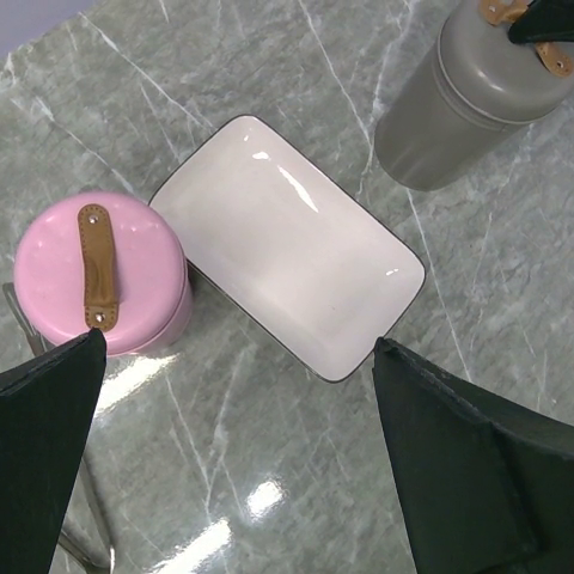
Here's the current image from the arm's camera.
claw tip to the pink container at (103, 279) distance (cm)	16.3
